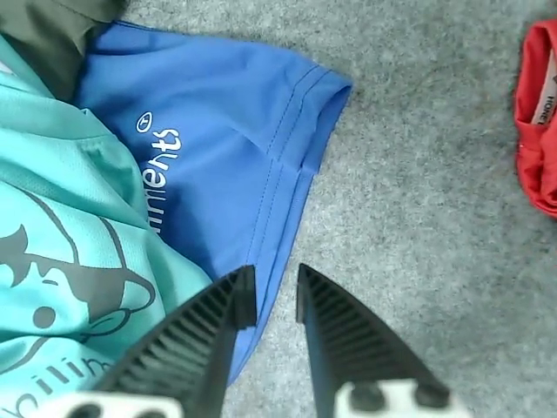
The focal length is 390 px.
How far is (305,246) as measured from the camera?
0.24m

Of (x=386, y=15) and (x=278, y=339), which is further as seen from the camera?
(x=278, y=339)

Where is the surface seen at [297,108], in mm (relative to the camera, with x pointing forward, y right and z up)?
(189, 10, 49)

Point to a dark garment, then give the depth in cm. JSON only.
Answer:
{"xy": [52, 34], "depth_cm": 19.4}

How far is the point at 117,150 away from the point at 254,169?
0.07m

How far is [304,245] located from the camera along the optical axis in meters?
0.24

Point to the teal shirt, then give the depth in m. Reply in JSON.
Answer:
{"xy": [62, 227], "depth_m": 0.173}

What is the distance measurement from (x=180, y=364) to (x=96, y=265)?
11.1 centimetres

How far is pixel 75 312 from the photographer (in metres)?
0.18

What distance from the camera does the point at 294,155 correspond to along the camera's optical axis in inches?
7.59

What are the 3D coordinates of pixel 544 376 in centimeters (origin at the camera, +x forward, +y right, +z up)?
(24.6, 16.8, -10.5)

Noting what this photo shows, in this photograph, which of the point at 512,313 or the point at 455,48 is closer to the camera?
the point at 455,48

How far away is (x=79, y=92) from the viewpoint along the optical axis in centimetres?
21.5

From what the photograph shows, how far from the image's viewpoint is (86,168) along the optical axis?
0.588 ft

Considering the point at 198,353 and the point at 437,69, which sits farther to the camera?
the point at 437,69

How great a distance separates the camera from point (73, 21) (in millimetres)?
192

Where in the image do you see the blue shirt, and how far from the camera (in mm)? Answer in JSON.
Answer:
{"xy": [227, 140], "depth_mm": 206}

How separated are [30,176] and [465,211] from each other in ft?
0.73

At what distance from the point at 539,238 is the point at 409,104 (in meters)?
0.11

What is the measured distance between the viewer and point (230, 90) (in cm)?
20.7
